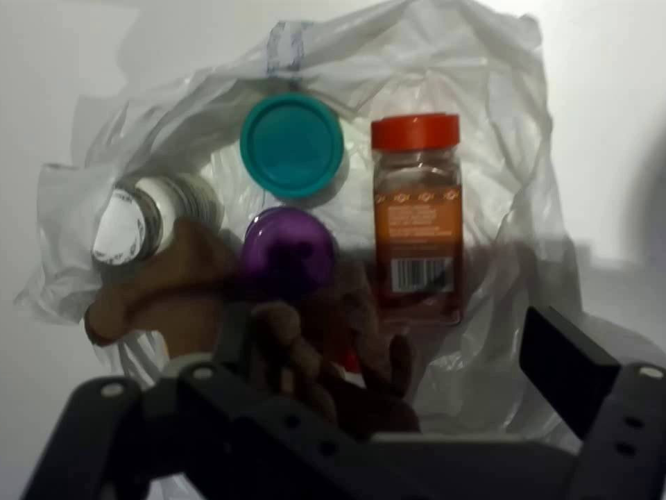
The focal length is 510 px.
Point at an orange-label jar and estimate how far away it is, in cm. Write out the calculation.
Location: (420, 230)
Edge pixels: (416, 115), (420, 326)
Span in pixels = √((420 - 416)² + (326 - 115)²) = 211 px
Real span ≈ 10.5 cm
Distance = focal length · real span / span in pixels = 510 · 10.5 / 211 = 25.4 cm
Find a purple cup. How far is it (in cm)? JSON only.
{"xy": [288, 247], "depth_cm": 26.0}
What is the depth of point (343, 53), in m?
0.252
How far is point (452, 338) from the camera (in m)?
0.270
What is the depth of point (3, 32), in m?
0.338
